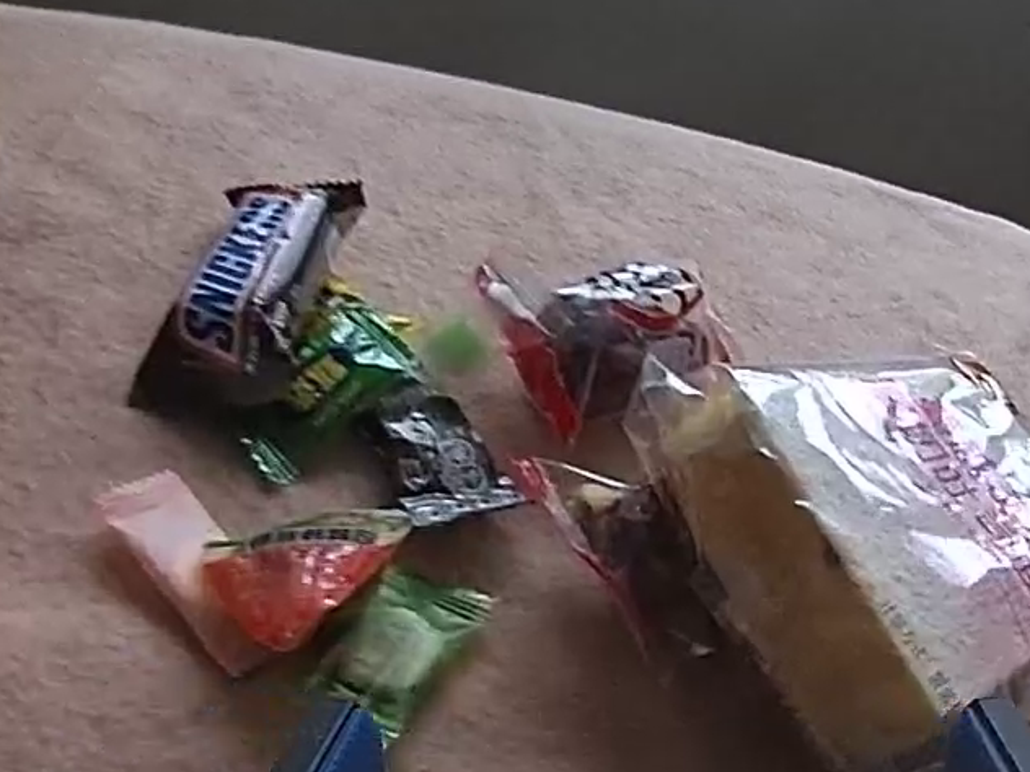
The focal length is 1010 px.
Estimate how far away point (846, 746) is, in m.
0.18
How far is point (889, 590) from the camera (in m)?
0.18
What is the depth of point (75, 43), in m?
0.28
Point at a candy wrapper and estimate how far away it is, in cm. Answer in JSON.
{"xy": [582, 342], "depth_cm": 23.5}
